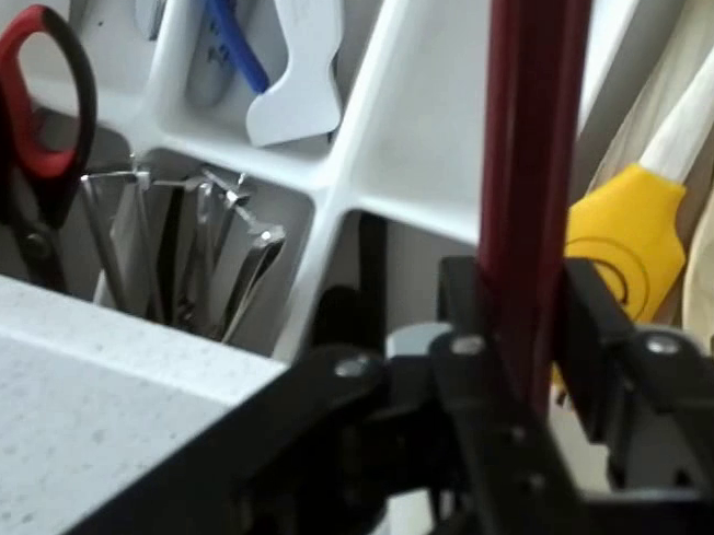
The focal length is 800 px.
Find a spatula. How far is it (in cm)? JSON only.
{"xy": [546, 54], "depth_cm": 13.6}
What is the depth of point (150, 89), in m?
0.372
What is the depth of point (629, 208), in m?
0.365
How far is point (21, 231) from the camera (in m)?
0.399
